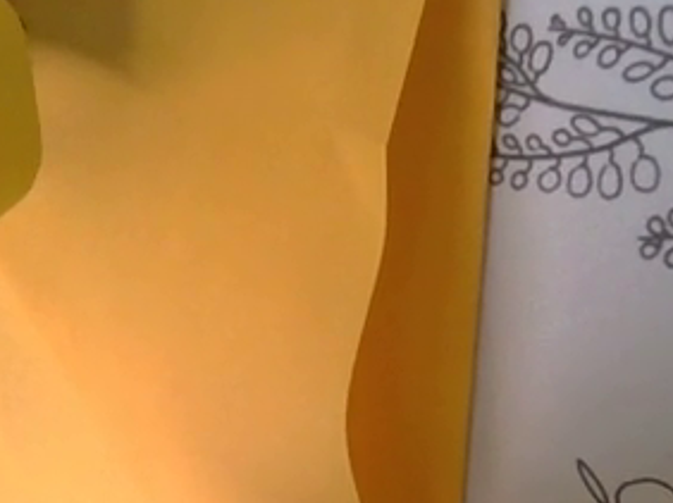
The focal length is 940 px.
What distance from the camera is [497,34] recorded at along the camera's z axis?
0.07 m

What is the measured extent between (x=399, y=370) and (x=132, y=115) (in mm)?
34

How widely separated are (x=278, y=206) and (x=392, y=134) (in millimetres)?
13

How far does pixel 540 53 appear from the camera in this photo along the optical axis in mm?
68

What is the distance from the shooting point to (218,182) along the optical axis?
0.08 metres

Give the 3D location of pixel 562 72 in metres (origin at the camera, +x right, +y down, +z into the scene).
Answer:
(0.016, -0.012, 0.068)

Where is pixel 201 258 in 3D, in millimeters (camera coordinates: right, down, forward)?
(-12, 1, 87)

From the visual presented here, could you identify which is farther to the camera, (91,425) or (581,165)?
(91,425)

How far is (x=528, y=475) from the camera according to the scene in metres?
0.07

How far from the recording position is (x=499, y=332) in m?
0.07

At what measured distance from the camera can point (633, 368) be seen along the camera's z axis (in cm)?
6.8

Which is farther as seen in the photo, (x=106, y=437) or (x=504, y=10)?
(x=106, y=437)

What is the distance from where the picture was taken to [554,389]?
72mm

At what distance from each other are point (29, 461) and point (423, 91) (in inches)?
2.69

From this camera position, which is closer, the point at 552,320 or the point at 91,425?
the point at 552,320

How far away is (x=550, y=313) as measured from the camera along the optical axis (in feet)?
0.23

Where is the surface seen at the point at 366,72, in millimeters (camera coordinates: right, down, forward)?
(2, -14, 74)

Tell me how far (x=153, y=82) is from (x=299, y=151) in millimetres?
16

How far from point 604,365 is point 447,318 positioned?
13 millimetres

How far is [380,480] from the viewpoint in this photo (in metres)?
0.08
